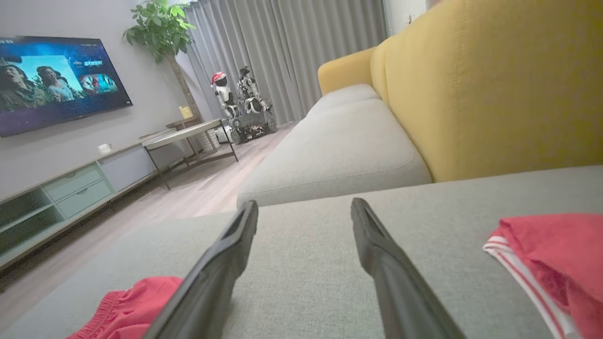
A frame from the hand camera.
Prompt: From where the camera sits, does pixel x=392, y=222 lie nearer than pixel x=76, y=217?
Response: yes

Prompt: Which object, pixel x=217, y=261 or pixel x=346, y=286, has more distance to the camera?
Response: pixel x=346, y=286

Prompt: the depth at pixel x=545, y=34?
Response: 344 millimeters

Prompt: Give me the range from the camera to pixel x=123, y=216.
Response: 1917 millimeters

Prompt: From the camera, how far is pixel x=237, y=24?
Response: 3384 millimeters

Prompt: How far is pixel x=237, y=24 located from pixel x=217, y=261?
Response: 4227 millimeters

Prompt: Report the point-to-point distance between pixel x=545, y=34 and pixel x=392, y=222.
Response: 401 millimeters

